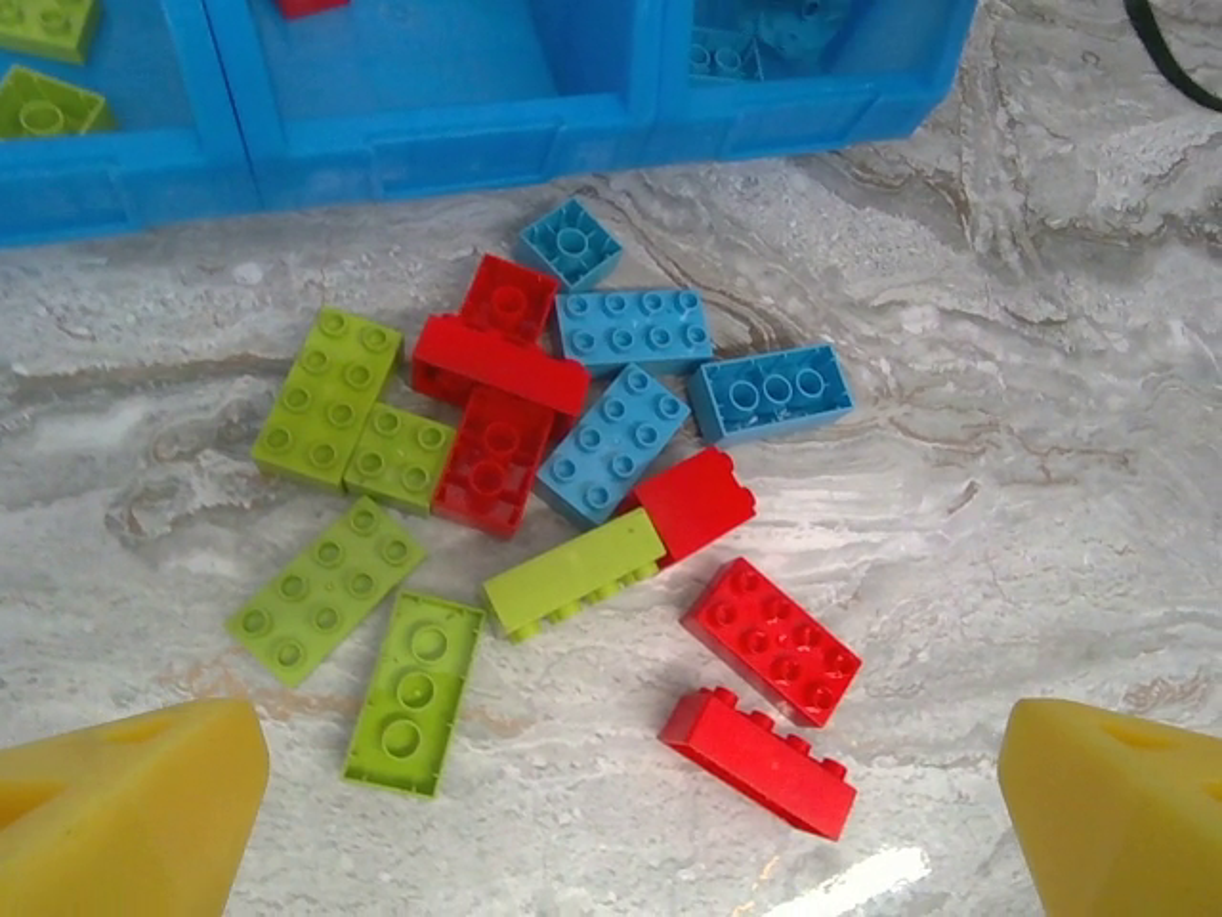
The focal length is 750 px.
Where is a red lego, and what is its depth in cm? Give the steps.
Pixel: (732, 744)
Opposite edges: (679, 705), (847, 814)
Size in the image = √((847 - 679)² + (814 - 705)²) = 200 px
Physical size ≈ 6.8 cm
Distance = focal length × physical size / size in the image = 750 × 6.8 / 200 = 25.5 cm
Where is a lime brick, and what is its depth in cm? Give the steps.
Pixel: (337, 581)
Opposite edges: (257, 658), (393, 522)
Size in the image = √((393 - 257)² + (658 - 522)²) = 192 px
Physical size ≈ 6.3 cm
Distance = focal length × physical size / size in the image = 750 × 6.3 / 192 = 24.6 cm
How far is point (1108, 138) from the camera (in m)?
0.456
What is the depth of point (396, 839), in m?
0.249
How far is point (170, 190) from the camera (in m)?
0.253
